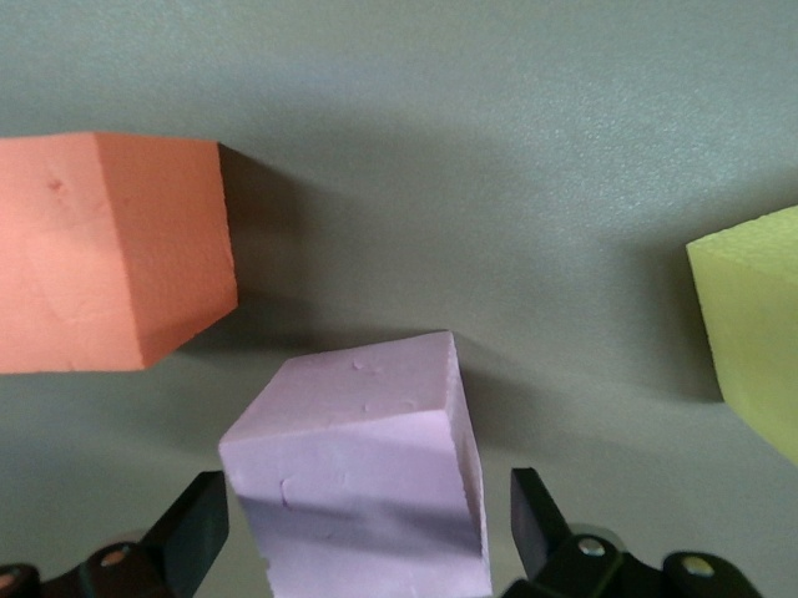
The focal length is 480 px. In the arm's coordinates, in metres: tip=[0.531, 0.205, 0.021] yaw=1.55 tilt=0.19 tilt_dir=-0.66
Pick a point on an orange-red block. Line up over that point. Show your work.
Orange-red block: at (117, 258)
Going straight down, the gripper lands at: (370, 476)
Gap right in the image ≈ -0.052 m
Gap up in the image ≈ 0.082 m
Image right, in the arm's axes = (cos(yaw), sin(yaw)) = (cos(1.55), sin(1.55)) = (0.021, 1.000)
Image up, in the arm's axes = (-sin(yaw), cos(yaw)) = (-1.000, 0.021)
Move = gap right × image right + gap up × image up = -0.052 × (0.021, 1.000) + 0.082 × (-1.000, 0.021) = (-0.083, -0.050) m
Target = tip + move = (0.531, 0.205) + (-0.083, -0.050) = (0.448, 0.155) m
Distance to move = √((-0.083)² + (-0.050)²) = 0.097 m
Lined up already (within 0.02 m)? 0.097 ≥ 0.02, so no
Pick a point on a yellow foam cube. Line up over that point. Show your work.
Yellow foam cube: at (743, 264)
Going straight down, the gripper lands at: (370, 476)
Gap right in the image ≈ 0.103 m
Gap up in the image ≈ 0.075 m
Image right, in the arm's axes = (cos(yaw), sin(yaw)) = (cos(1.55), sin(1.55)) = (0.021, 1.000)
Image up, in the arm's axes = (-sin(yaw), cos(yaw)) = (-1.000, 0.021)
Move = gap right × image right + gap up × image up = 0.103 × (0.021, 1.000) + 0.075 × (-1.000, 0.021) = (-0.073, 0.105) m
Target = tip + move = (0.531, 0.205) + (-0.073, 0.105) = (0.458, 0.310) m
Distance to move = √((-0.073)² + 0.105²) = 0.128 m
Lined up already (within 0.02 m)? 0.128 ≥ 0.02, so no
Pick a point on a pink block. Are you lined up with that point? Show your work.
Pink block: at (353, 467)
Going straight down, the gripper lands at: (370, 476)
Gap right in the image ≈ 0.003 m
Gap up in the image ≈ 0.030 m
Image right, in the arm's axes = (cos(yaw), sin(yaw)) = (cos(1.55), sin(1.55)) = (0.021, 1.000)
Image up, in the arm's axes = (-sin(yaw), cos(yaw)) = (-1.000, 0.021)
Move = gap right × image right + gap up × image up = 0.003 × (0.021, 1.000) + 0.030 × (-1.000, 0.021) = (-0.030, 0.004) m
Target = tip + move = (0.531, 0.205) + (-0.030, 0.004) = (0.501, 0.209) m
Distance to move = √((-0.030)² + 0.004²) = 0.030 m
Lined up (within 0.02 m)? 0.030 ≥ 0.02, so no
